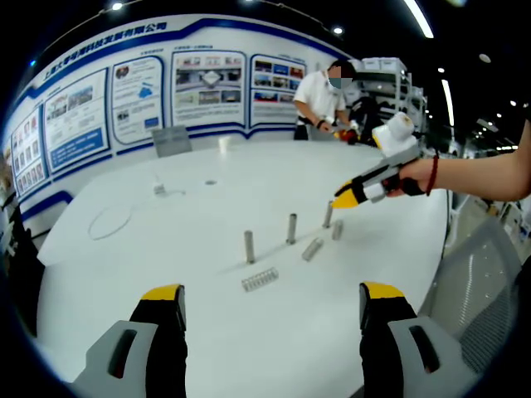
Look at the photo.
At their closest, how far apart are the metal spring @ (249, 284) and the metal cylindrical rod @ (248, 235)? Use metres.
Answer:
Around 0.03 m
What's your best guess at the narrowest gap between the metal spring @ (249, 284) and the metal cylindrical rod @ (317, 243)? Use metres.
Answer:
Around 0.05 m
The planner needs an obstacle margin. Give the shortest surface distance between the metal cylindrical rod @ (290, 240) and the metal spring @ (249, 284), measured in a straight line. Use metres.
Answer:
Around 0.07 m
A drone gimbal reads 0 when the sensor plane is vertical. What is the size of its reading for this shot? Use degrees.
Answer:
Around 28 deg
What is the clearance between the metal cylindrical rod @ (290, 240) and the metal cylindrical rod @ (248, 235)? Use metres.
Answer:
Around 0.07 m
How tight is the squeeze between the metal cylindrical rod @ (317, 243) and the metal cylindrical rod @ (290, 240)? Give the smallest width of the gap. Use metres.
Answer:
Around 0.03 m
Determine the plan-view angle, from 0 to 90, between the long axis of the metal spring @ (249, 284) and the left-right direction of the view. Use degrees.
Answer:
Around 30 deg
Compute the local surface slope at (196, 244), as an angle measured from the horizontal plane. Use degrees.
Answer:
Around 0 deg
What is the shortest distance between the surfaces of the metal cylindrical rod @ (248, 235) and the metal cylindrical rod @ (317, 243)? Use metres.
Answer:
Around 0.08 m
